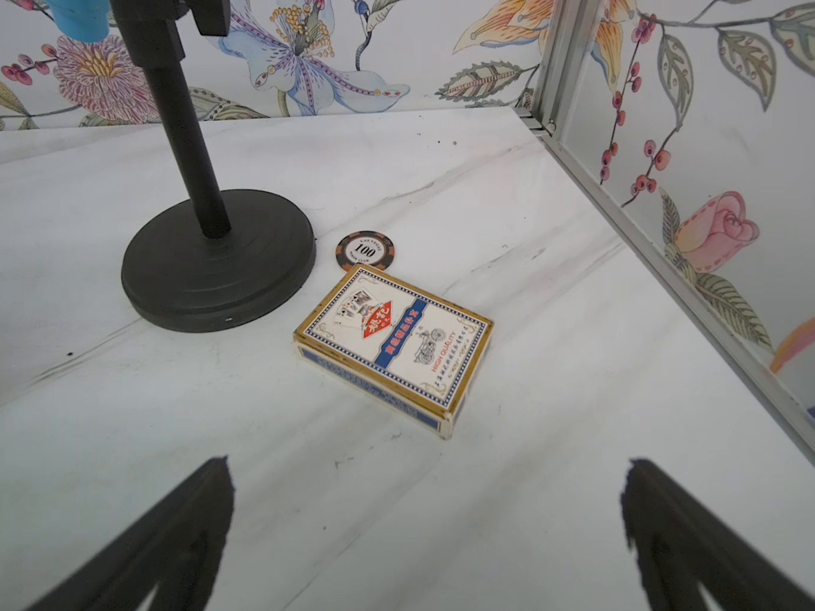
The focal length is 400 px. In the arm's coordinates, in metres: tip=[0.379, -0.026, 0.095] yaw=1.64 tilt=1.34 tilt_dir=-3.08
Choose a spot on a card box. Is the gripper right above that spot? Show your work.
Card box: pixel (394, 346)
Going straight down, the gripper lands at: (418, 588)
Error right in the image ~ -0.015 m
Error up in the image ~ 0.087 m
Image right, in the arm's axes = (cos(yaw), sin(yaw)) = (cos(1.64), sin(1.64)) = (-0.069, 0.998)
Image up, in the arm's axes = (-sin(yaw), cos(yaw)) = (-0.998, -0.069)
Move = error right * image right + error up * image up = -0.015 * (-0.069, 0.998) + 0.087 * (-0.998, -0.069) = (-0.086, -0.021) m
New position = tip + move = (0.379, -0.026) + (-0.086, -0.021) = (0.293, -0.047) m
Length of the move = sqrt((-0.086)**2 + (-0.021)**2) = 0.089 m
Lined up (within 0.02 m)? 0.089 >= 0.02, so no
